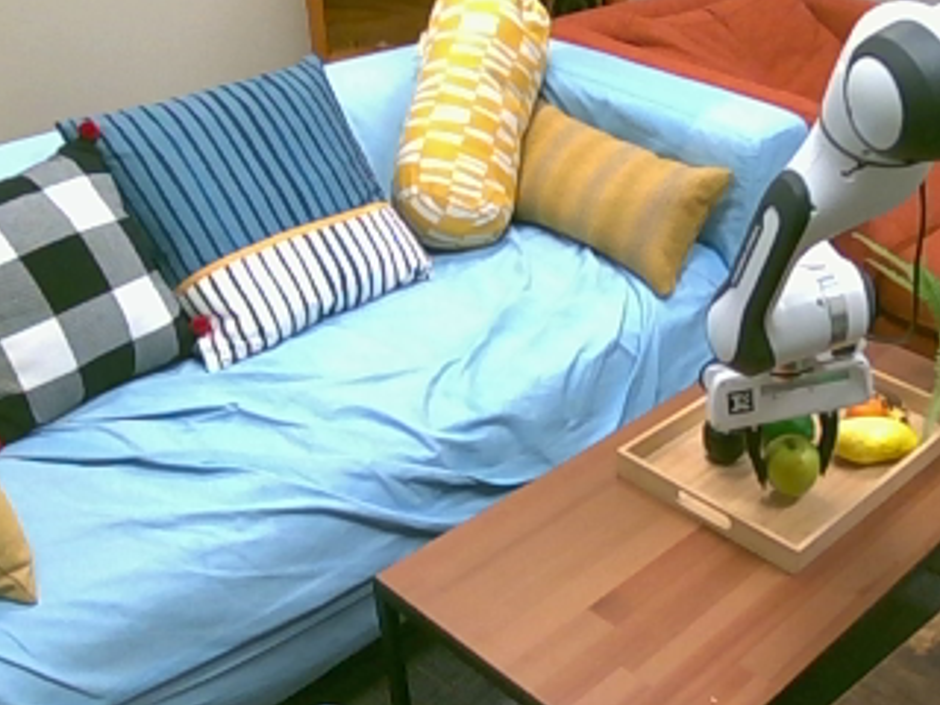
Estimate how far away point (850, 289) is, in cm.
121.1
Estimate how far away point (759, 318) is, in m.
1.16
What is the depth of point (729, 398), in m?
1.37
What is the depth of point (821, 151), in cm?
105.3
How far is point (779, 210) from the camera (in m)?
1.09
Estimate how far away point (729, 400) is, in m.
1.37
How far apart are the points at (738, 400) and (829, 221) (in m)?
0.35
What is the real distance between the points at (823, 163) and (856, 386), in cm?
39.7
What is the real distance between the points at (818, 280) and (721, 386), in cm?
20.1
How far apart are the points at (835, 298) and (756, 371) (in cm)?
11.2
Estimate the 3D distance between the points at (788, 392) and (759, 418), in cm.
4.7
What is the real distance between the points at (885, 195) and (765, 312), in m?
0.17
